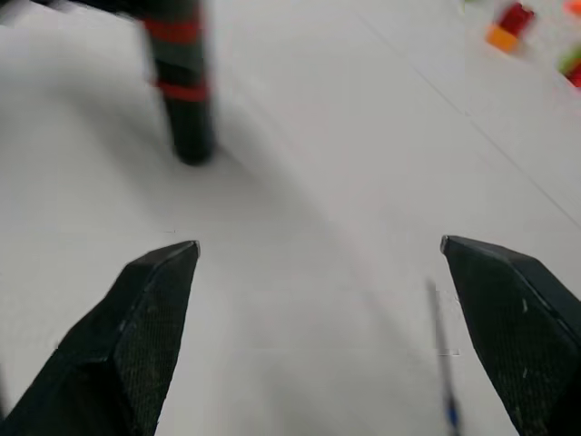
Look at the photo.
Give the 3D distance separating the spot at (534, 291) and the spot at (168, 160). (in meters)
about 0.240 metres

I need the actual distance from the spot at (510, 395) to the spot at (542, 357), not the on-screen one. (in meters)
about 0.014 metres

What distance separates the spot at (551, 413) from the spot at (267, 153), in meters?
about 0.235 metres

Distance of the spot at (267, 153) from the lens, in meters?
about 0.271 metres

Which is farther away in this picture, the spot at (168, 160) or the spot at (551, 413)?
the spot at (168, 160)

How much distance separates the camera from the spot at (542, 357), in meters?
about 0.062 metres

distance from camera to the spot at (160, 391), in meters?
about 0.073 metres

